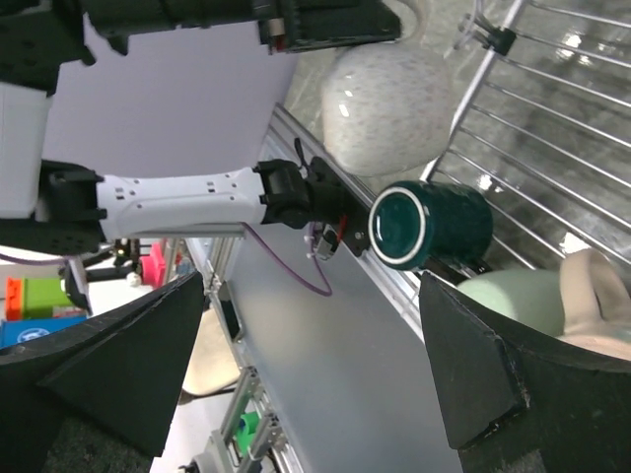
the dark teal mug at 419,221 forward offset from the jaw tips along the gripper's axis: 13.7 centimetres.
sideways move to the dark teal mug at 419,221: Right 8.5 centimetres.
